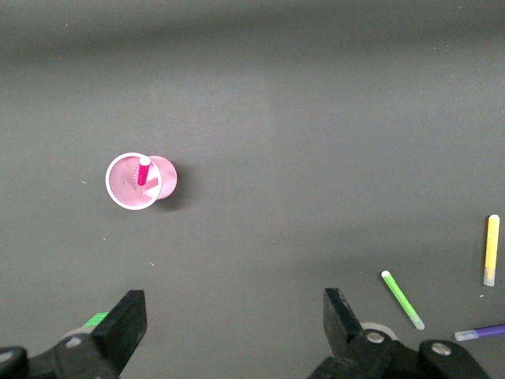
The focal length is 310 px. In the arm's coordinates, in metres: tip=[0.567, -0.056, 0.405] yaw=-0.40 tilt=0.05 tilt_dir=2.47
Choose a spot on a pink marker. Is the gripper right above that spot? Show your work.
Pink marker: pixel (144, 162)
Going straight down, the gripper lands at: (261, 210)
Gap right in the image ≈ -0.172 m
Gap up in the image ≈ 0.089 m
Image right, in the arm's axes = (cos(yaw), sin(yaw)) = (cos(-0.40), sin(-0.40)) = (0.921, -0.389)
Image up, in the arm's axes = (-sin(yaw), cos(yaw)) = (0.389, 0.921)
Move = gap right × image right + gap up × image up = -0.172 × (0.921, -0.389) + 0.089 × (0.389, 0.921) = (-0.124, 0.149) m
Goal = tip + move = (0.567, -0.056) + (-0.124, 0.149) = (0.443, 0.093) m
Distance to move = √((-0.124)² + 0.149²) = 0.194 m
Lined up (within 0.02 m)? 0.194 ≥ 0.02, so no
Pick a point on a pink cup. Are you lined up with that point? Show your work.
Pink cup: pixel (134, 197)
Going straight down, the gripper lands at: (261, 210)
Gap right in the image ≈ -0.218 m
Gap up in the image ≈ 0.031 m
Image right, in the arm's axes = (cos(yaw), sin(yaw)) = (cos(-0.40), sin(-0.40)) = (0.921, -0.389)
Image up, in the arm's axes = (-sin(yaw), cos(yaw)) = (0.389, 0.921)
Move = gap right × image right + gap up × image up = -0.218 × (0.921, -0.389) + 0.031 × (0.389, 0.921) = (-0.189, 0.113) m
Goal = tip + move = (0.567, -0.056) + (-0.189, 0.113) = (0.378, 0.057) m
Distance to move = √((-0.189)² + 0.113²) = 0.220 m
Lined up (within 0.02 m)? 0.220 ≥ 0.02, so no
